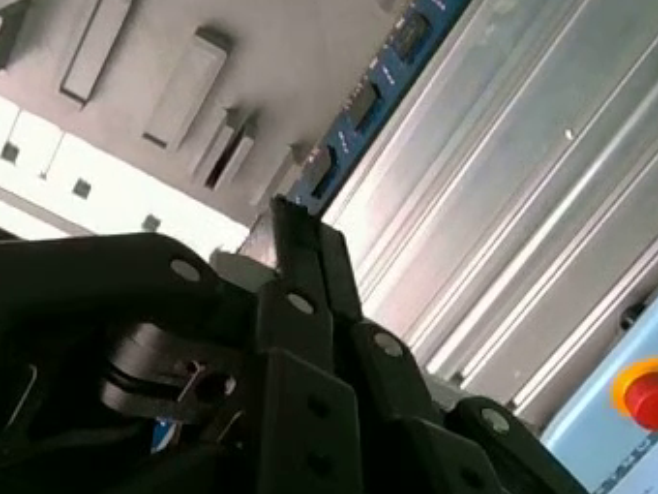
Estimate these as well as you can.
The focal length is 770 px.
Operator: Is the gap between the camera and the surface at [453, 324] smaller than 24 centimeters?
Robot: No
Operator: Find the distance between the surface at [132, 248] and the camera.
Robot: About 11.2 centimeters
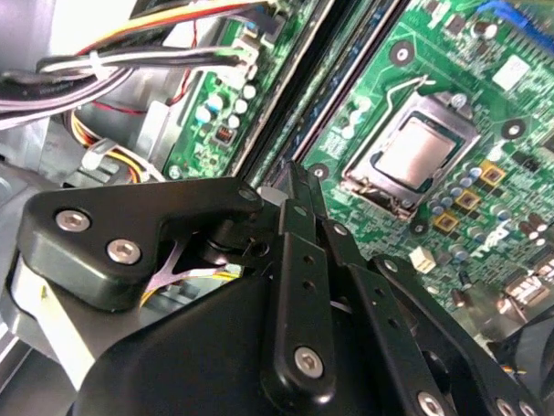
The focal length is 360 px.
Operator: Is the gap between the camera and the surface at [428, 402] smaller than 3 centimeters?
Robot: No
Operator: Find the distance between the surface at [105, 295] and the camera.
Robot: About 6.9 centimeters
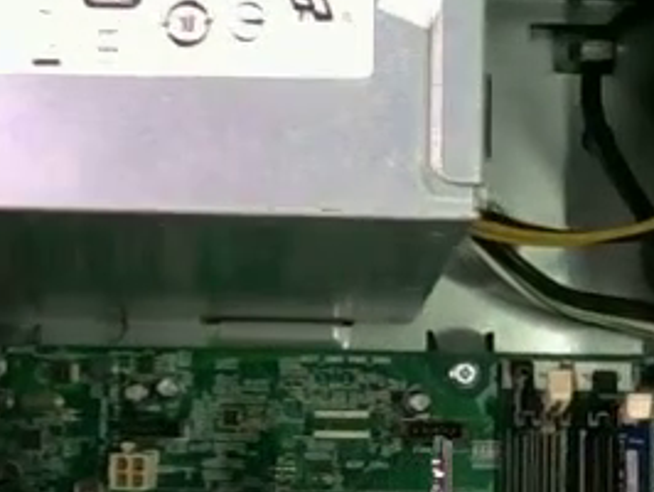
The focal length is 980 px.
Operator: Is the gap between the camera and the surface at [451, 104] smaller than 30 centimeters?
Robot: Yes
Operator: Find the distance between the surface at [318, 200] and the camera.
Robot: About 13.7 centimeters
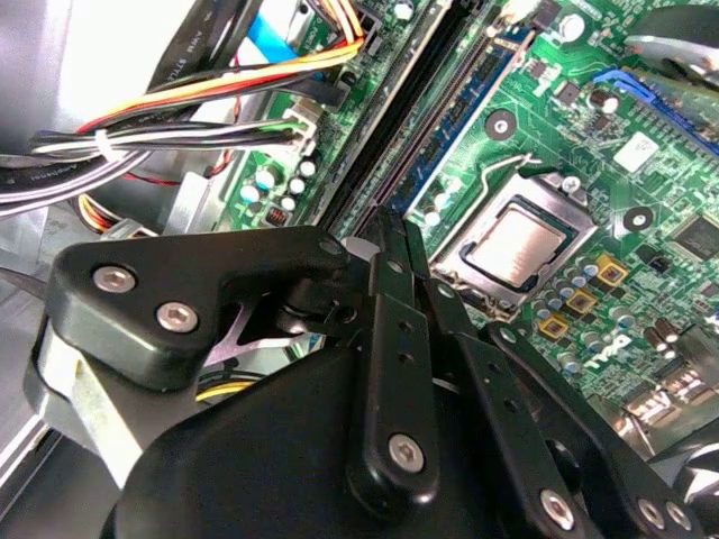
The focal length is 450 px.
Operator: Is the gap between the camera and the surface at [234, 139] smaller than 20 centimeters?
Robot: Yes
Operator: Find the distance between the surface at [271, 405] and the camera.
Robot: About 7.2 centimeters
